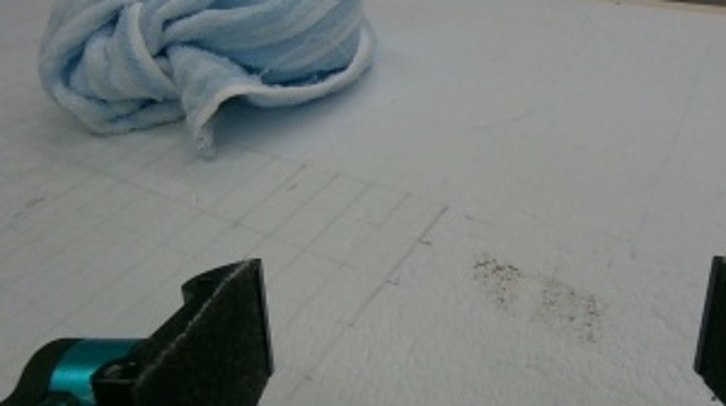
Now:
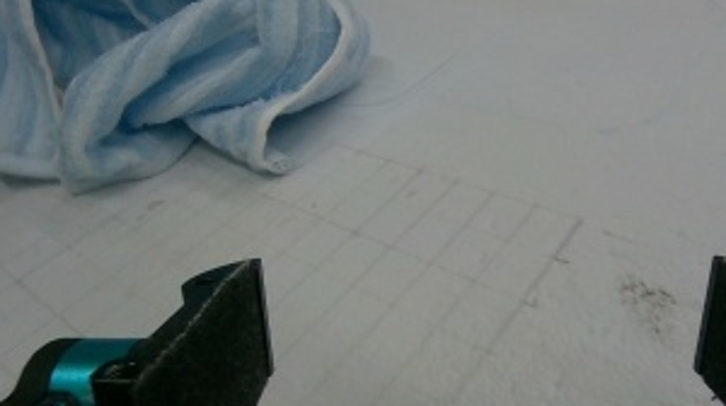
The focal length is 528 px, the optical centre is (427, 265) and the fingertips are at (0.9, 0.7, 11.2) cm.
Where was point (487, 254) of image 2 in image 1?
[358, 239]
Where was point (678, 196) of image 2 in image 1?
[535, 185]
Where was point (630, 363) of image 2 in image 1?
[475, 329]
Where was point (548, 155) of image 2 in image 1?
[424, 150]
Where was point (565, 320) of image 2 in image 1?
[422, 294]
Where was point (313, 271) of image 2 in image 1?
[191, 260]
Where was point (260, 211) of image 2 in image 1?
[143, 206]
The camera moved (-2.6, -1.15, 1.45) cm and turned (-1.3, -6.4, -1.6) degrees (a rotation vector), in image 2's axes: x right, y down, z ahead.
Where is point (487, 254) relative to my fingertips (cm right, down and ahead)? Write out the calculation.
Match in image 1: (358, 239)
Lens distortion: small
With the camera's turn undone = (358, 239) rotated by (1.3, 6.4, 1.6) degrees = (418, 226)
Shift in x = 418 − 487 = -69 px
Pixels from centre = 418 − 427 = -9 px
Depth = (focal length × move right − pixels from centre × move ahead) / shift = (528 × (-2.6) − (-9) × 1.45) / (-69) = (-1372.8 − (-13.05)) / (-69) = -1359.75 / (-69) = 19.7 cm
Right of the camera = (x − centre x) × depth / focal length = (487 − 427) × 19.7 / 528 = 2.2 cm
Down from the camera = (y − centre y) × depth / focal length = (254 − 265) × 19.7 / 528 = -0.4 cm
From the fingertips = (right, down, depth) − fingertips = (2.2, -0.4, 19.7) − (0.9, 0.7, 11.2) = (1.3, -1.1, 8.5) cm
Would closing now pinch that exact spot? no
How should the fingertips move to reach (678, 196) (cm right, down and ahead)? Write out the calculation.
Match in image 1: (535, 185)
Lens distortion: small
With the camera's turn undone = (535, 185) rotated by (1.3, 6.4, 1.6) degrees = (601, 174)
Shift in x = 601 − 678 = -77 px
Pixels from centre = 601 − 427 = 174 px
Depth = (focal length × move right − pixels from centre × move ahead) / shift = (528 × (-2.6) − 174 × 1.45) / (-77) = (-1372.8 − 252.3) / (-77) = -1625.1 / (-77) = 21.1 cm
Right of the camera = (x − centre x) × depth / focal length = (678 − 427) × 21.1 / 528 = 10.0 cm
Down from the camera = (y − centre y) × depth / focal length = (196 − 265) × 21.1 / 528 = -2.8 cm
From the fingertips = (right, down, depth) − fingertips = (10.0, -2.8, 21.1) − (0.9, 0.7, 11.2) = (9.1, -3.5, 9.9) cm
Would closing now pinch that exact spot? no
